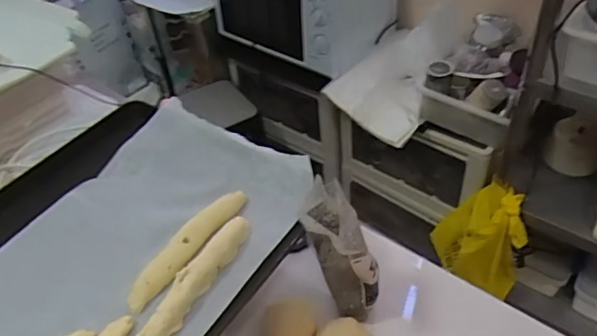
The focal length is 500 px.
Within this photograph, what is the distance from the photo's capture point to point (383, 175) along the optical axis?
1.582m

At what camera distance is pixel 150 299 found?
0.575 m

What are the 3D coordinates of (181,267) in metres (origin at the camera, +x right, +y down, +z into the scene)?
(-0.139, 0.119, 0.601)

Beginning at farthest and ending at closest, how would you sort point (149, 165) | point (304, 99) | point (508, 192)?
1. point (304, 99)
2. point (508, 192)
3. point (149, 165)

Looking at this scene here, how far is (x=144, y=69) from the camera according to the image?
2387 mm

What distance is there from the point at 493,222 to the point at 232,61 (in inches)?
38.45

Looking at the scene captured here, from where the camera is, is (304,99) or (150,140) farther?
(304,99)

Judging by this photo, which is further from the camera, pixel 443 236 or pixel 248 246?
pixel 443 236

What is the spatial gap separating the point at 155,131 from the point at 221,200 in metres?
0.190

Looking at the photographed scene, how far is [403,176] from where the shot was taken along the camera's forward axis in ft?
5.024

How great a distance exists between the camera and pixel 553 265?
1435mm

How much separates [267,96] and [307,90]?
0.259 metres

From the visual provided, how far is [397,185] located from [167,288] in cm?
109.3

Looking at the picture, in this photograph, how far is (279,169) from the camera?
0.692 m

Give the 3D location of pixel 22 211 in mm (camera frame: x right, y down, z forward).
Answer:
(-389, 61, 710)

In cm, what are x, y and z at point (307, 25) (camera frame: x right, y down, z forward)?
(2.5, -41.0, 145.3)

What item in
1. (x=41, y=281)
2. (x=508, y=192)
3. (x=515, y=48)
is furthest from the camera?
(x=515, y=48)

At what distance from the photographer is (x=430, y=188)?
57.86 inches

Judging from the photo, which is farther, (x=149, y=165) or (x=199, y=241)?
(x=149, y=165)

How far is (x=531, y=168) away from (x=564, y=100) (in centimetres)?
33.2

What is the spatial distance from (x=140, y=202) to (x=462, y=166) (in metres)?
0.910

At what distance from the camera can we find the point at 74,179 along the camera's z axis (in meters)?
0.740

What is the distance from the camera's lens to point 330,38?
145.6 cm
